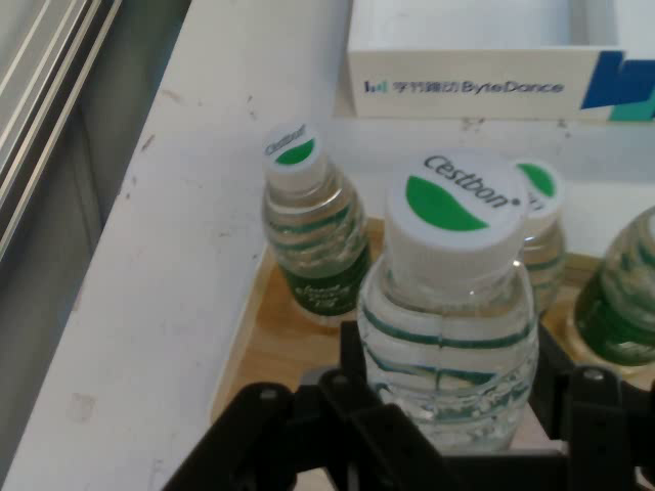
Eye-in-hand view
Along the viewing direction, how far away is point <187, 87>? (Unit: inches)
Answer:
Around 22.8 in
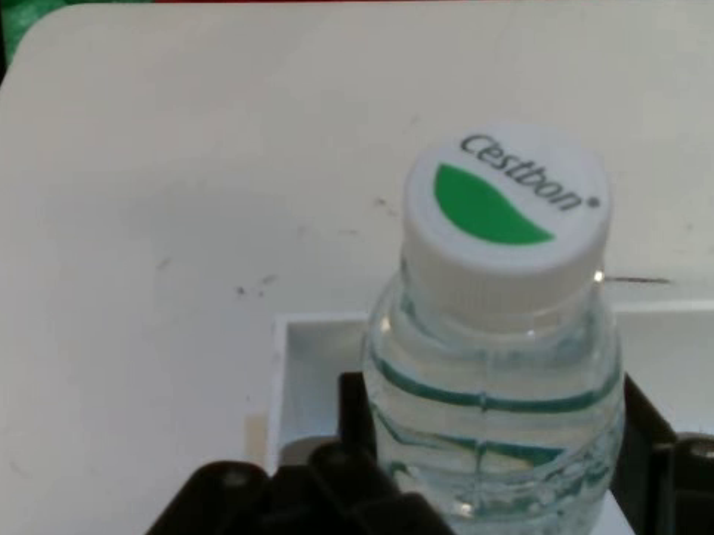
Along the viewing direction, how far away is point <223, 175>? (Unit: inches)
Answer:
Around 15.8 in
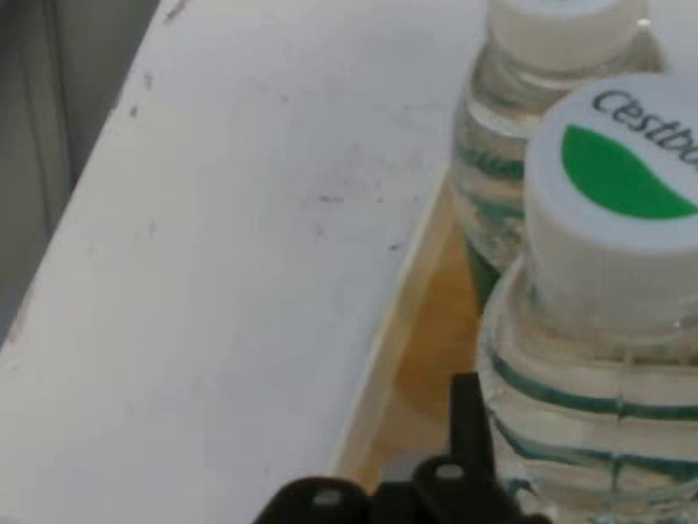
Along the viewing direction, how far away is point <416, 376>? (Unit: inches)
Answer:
Around 14.4 in
